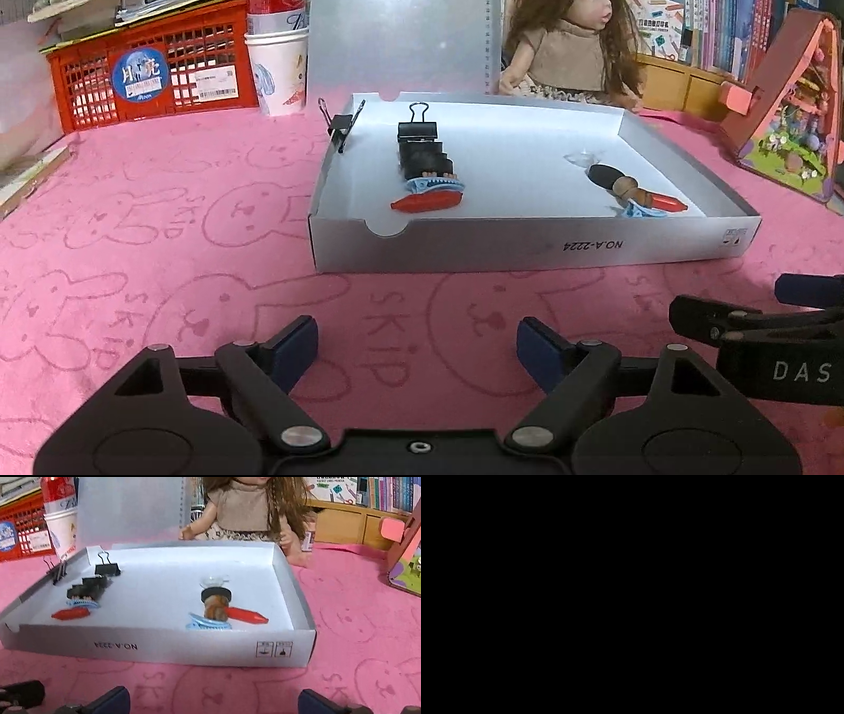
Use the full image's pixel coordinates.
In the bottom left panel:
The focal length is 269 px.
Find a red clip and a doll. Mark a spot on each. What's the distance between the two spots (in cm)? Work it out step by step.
Red clip: pixel (247, 615), depth ≈ 24.6 cm
Doll: pixel (248, 500), depth ≈ 38.6 cm
Difference across the image ≈ 18.8 cm
Depth difference = 38.6 - 24.6 = 14.0 cm
Distance = sqrt(difference across the image^2 + depth difference^2) = sqrt(18.8^2 + 14.0^2) = 23.4 cm
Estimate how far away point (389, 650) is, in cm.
21.6
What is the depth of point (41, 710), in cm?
15.9
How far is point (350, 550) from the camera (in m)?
0.460
